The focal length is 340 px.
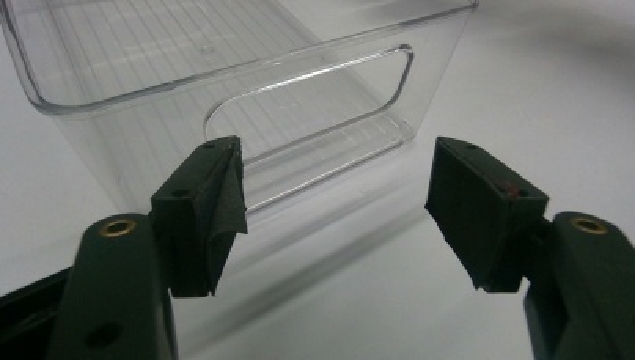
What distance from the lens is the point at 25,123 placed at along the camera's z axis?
18.0 cm

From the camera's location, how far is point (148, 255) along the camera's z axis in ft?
0.22

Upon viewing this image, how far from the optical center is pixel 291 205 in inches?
6.47

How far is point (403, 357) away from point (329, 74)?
173 millimetres

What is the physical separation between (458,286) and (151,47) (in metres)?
0.23

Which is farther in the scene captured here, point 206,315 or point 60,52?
point 60,52

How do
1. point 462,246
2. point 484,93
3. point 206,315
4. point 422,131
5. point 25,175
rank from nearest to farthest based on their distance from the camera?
point 462,246 < point 206,315 < point 25,175 < point 422,131 < point 484,93

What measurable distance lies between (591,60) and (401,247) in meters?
0.26

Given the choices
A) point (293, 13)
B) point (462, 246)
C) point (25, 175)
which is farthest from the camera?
point (293, 13)

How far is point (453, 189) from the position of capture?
0.10 meters

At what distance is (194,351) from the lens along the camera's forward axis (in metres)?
0.12

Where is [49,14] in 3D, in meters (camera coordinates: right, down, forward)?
(-0.188, -0.116, 0.242)

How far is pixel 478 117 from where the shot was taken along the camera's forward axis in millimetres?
220

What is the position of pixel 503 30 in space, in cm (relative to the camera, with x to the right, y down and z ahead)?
(16.5, -13.2, 29.9)

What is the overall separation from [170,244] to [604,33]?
41.4 centimetres

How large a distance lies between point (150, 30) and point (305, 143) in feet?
0.49

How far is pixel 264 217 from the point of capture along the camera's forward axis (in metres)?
0.16

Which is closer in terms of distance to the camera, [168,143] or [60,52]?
[168,143]

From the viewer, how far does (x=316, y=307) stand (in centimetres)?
13.6

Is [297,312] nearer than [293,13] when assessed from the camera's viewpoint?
Yes

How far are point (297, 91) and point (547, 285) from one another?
17.5 centimetres

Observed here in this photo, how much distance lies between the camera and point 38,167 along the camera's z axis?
0.16 m

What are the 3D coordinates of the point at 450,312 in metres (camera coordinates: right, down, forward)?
(0.055, 0.055, 0.139)
